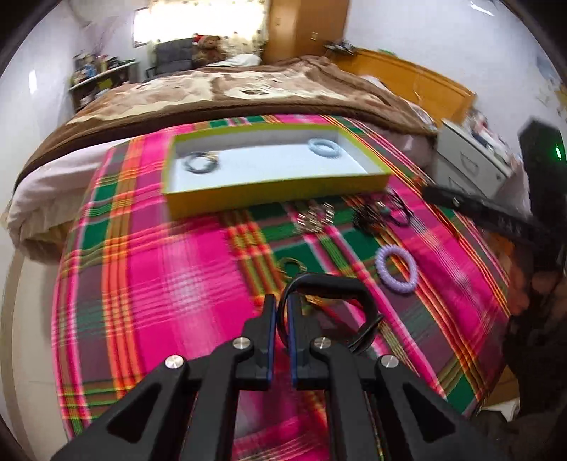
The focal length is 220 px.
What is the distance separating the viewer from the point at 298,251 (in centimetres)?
19.6

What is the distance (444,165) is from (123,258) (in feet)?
3.779

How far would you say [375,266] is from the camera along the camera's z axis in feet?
0.643

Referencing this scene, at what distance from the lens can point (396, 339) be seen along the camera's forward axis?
0.150m

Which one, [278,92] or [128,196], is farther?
[278,92]

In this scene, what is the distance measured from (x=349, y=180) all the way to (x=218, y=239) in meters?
0.159

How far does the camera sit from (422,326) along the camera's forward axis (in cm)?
15.8

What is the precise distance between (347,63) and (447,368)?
2161 millimetres

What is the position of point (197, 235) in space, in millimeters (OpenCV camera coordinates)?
(-78, -7, 194)

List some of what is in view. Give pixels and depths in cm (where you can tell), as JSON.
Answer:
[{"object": "grey hair tie", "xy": [201, 163]}, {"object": "plaid cloth", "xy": [159, 277], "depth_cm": 16.2}, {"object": "pale blue spiral band", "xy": [324, 147]}, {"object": "shallow yellow-rimmed tray", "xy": [276, 198], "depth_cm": 22.7}, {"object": "silver clip", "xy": [315, 220], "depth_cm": 22.4}, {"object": "black bracelet", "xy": [333, 283]}]

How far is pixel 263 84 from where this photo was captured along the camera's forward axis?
945 mm

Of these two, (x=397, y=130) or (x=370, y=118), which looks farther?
(x=397, y=130)

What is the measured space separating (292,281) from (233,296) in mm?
61

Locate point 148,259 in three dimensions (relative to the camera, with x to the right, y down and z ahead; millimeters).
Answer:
(-119, 14, 170)

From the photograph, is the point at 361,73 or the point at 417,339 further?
the point at 361,73

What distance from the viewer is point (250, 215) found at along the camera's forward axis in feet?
0.713

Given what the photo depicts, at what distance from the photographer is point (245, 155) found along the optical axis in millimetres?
289

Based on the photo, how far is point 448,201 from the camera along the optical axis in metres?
0.149
